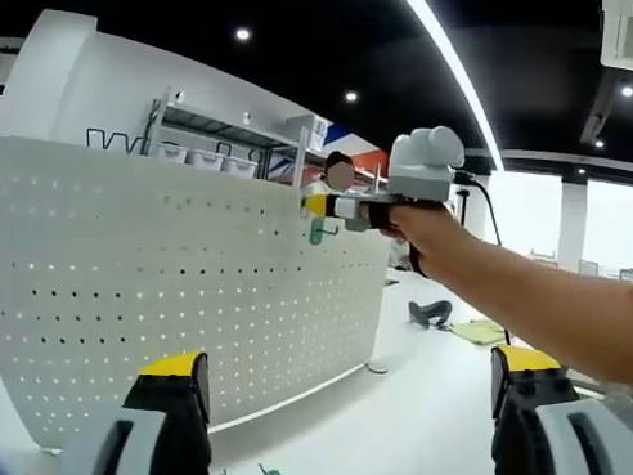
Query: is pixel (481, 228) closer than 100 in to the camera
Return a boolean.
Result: False
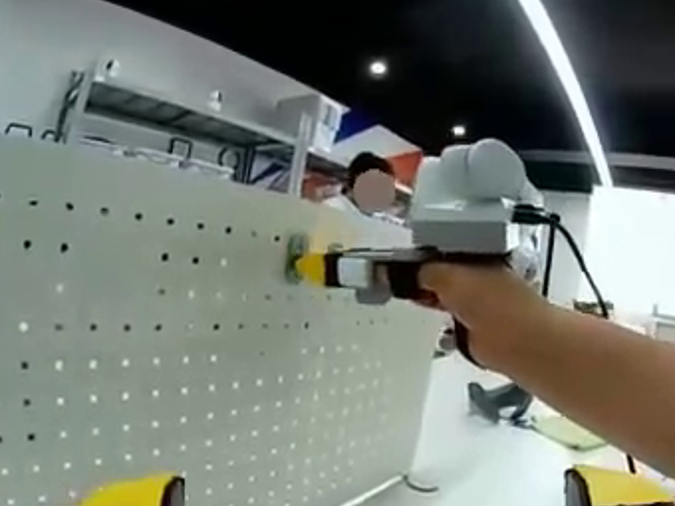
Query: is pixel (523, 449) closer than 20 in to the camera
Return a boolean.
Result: False
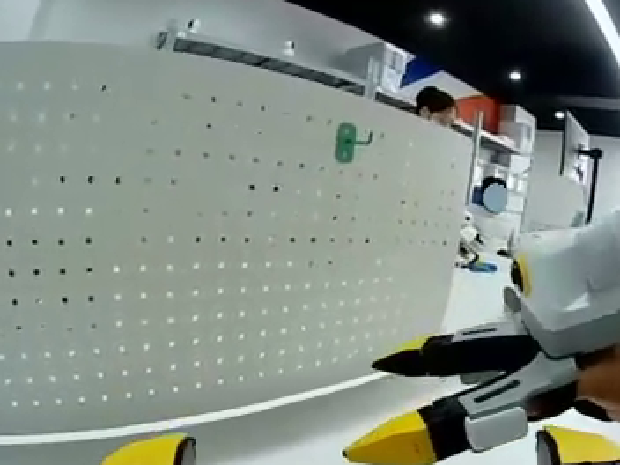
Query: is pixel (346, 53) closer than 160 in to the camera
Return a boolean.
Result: True
